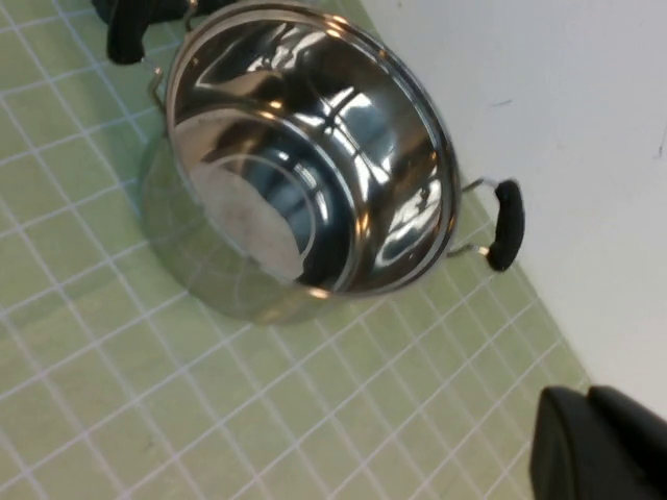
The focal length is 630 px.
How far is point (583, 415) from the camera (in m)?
0.102
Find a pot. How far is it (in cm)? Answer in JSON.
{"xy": [302, 190], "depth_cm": 56.2}
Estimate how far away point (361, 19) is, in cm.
66.5
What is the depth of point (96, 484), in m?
0.415
